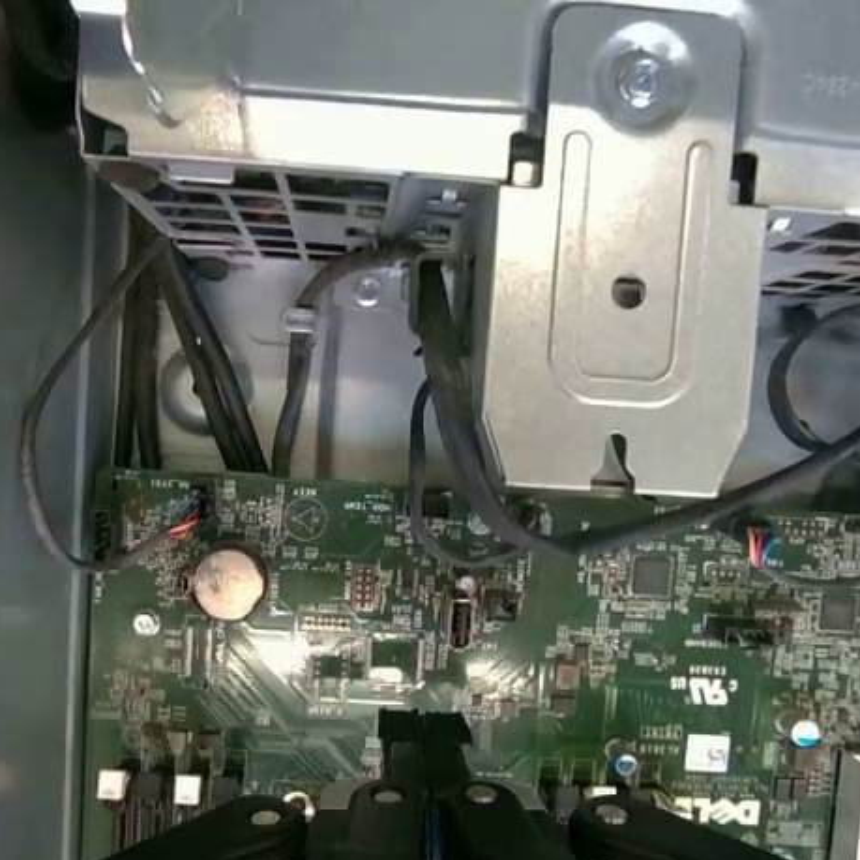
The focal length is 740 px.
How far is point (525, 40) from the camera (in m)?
0.13
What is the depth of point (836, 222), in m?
0.14
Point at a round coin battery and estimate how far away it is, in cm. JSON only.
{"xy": [229, 583], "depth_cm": 20.9}
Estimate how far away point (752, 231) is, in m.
0.13
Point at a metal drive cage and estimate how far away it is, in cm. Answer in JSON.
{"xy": [624, 246], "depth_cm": 13.0}
